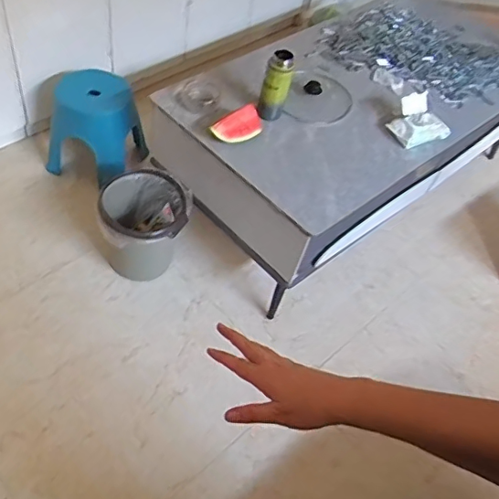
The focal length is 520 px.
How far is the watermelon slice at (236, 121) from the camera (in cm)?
150.5
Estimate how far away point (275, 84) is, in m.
1.508
